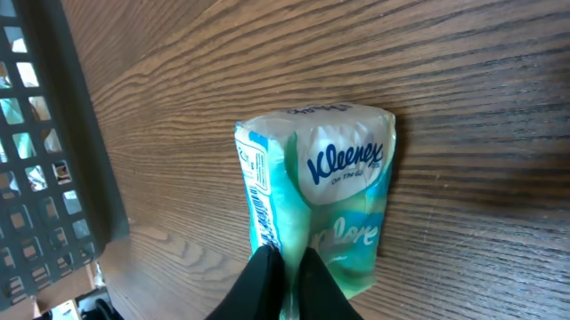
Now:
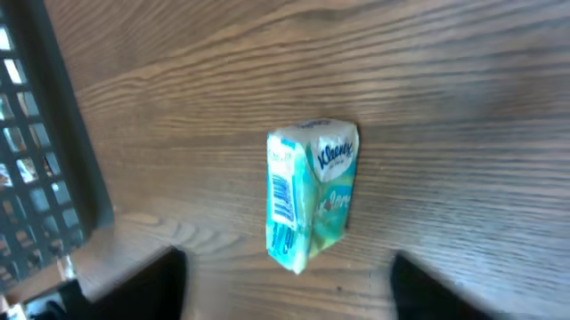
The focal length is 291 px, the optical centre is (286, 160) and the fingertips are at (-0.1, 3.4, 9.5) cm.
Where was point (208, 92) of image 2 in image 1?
[207, 83]
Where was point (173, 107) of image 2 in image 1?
[173, 105]
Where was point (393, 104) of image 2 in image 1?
[467, 78]
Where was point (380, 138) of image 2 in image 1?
[443, 136]
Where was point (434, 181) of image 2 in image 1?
[547, 211]
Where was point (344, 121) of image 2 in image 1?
[375, 107]
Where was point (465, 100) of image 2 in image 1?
out of view
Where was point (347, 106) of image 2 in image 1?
[389, 87]
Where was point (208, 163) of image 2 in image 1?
[212, 172]
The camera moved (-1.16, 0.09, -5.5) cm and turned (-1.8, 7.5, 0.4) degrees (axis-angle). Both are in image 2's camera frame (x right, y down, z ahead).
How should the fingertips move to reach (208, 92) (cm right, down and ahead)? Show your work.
Match in image 1: (207, 83)
Lens distortion: small
Corrected for the turn = (207, 83) rotated by (1.8, -7.5, -0.4) degrees = (163, 70)
Disparity in x = 163 - 208 = -45 px
Pixels from centre = 163 - 286 = -123 px
Depth = (focal length × move right - pixels from centre × move ahead) / disparity = (291 × (-1.16) - (-123) × (-5.5)) / (-45) = (-337.56 - 676.5) / (-45) = -1014.06 / (-45) = 22.5 cm
Right of the camera = (x - centre x) × depth / focal length = (208 - 286) × 22.5 / 291 = -6.0 cm
Down from the camera = (y - centre y) × depth / focal length = (92 - 160) × 22.5 / 291 = -5.3 cm
Offset = (right, down, depth) - fingertips = (-6.0, -5.3, 22.5) - (-0.1, 3.4, 9.5) = (-5.9, -8.7, 13.0) cm
Would the fingertips close on that exact spot? no
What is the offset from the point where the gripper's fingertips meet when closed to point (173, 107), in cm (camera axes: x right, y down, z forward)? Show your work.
Match in image 1: (173, 105)
Lens distortion: small
Corrected for the turn = (173, 105) rotated by (1.8, -7.5, -0.4) degrees = (125, 93)
Disparity in x = 125 - 173 = -48 px
Pixels from centre = 125 - 286 = -161 px
Depth = (focal length × move right - pixels from centre × move ahead) / disparity = (291 × (-1.16) - (-161) × (-5.5)) / (-48) = (-337.56 - 885.5) / (-48) = -1223.06 / (-48) = 25.5 cm
Right of the camera = (x - centre x) × depth / focal length = (173 - 286) × 25.5 / 291 = -9.9 cm
Down from the camera = (y - centre y) × depth / focal length = (107 - 160) × 25.5 / 291 = -4.6 cm
Offset = (right, down, depth) - fingertips = (-9.9, -4.6, 25.5) - (-0.1, 3.4, 9.5) = (-9.8, -8.0, 16.0) cm
Would the fingertips close on that exact spot? no
